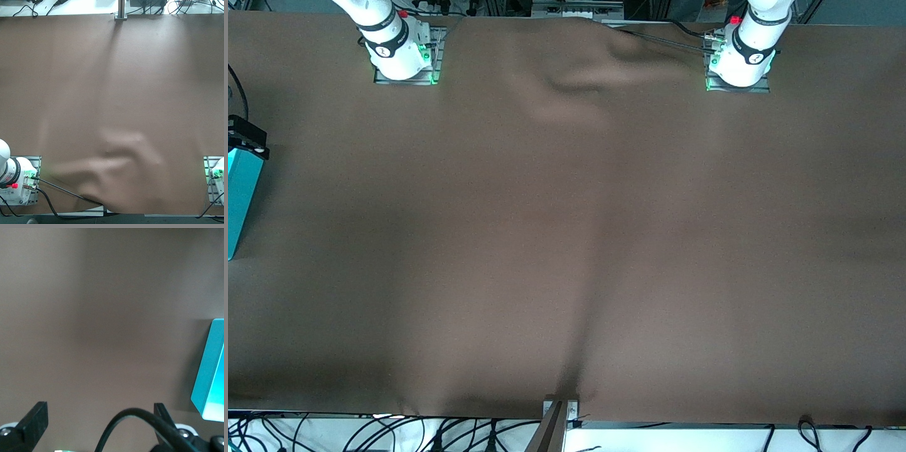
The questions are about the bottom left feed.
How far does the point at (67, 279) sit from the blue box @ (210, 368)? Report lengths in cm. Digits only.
48.5

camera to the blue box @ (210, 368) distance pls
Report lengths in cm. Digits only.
51.3

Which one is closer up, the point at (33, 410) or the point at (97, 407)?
point at (33, 410)

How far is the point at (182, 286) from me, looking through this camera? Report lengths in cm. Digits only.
53.6

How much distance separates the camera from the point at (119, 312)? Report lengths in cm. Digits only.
54.6

